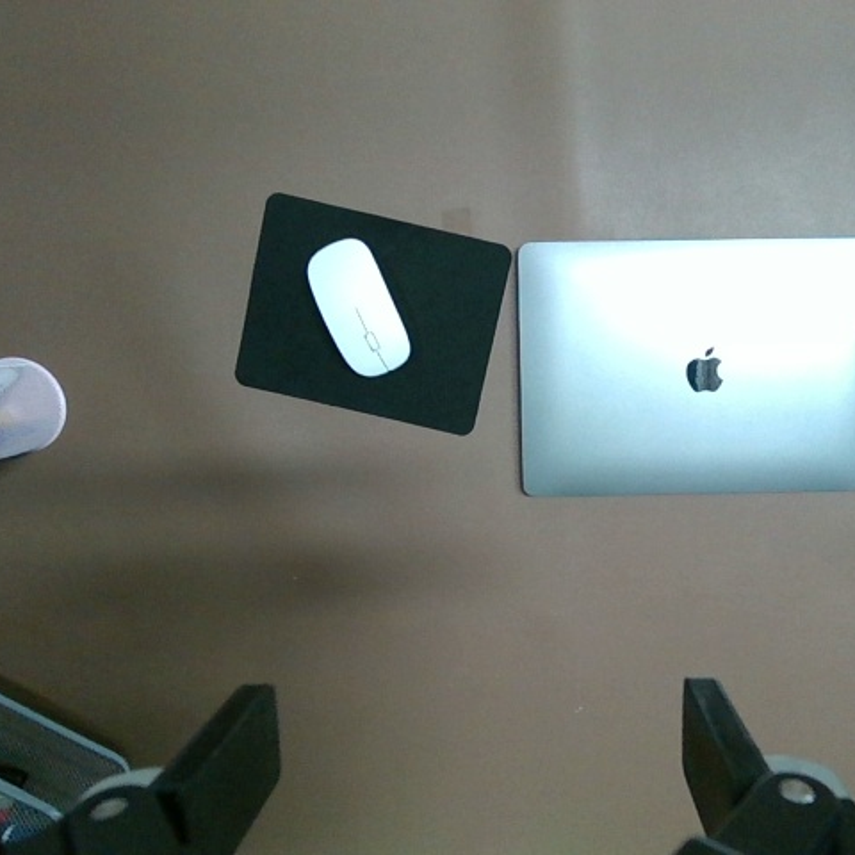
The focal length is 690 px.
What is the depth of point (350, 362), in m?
0.568
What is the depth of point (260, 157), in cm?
56.2
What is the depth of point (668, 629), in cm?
61.3
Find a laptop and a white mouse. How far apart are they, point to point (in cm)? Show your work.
Laptop: pixel (690, 366), depth ≈ 57.5 cm
White mouse: pixel (346, 280), depth ≈ 55.7 cm
Difference across the image ≈ 28.9 cm
Depth difference = 57.5 - 55.7 = 1.8 cm
Total distance = sqrt(difference across the image^2 + depth difference^2) = sqrt(28.9^2 + 1.8^2) = 29.0 cm
